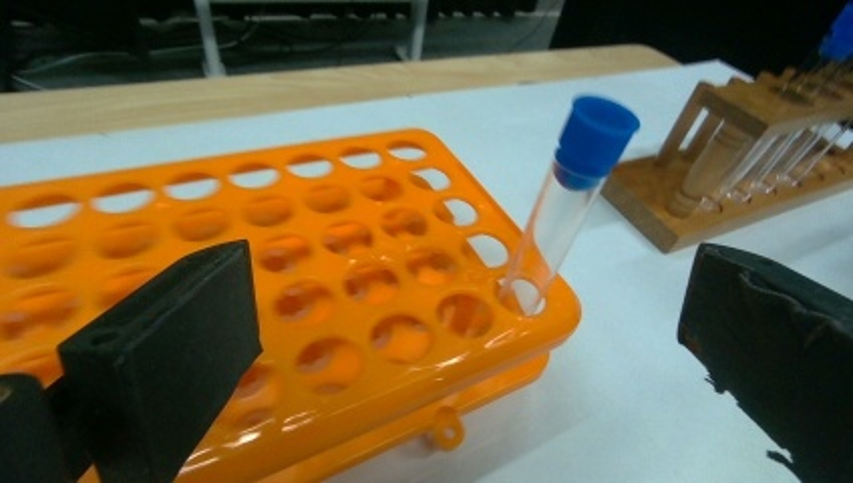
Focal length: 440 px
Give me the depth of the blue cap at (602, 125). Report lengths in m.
0.099 m.
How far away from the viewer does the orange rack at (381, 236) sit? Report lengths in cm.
16.0 cm.
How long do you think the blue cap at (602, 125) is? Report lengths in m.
0.022 m.
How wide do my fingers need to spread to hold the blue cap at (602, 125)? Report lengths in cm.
1.5 cm.
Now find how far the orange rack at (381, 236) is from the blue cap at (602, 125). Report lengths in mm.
87 mm.
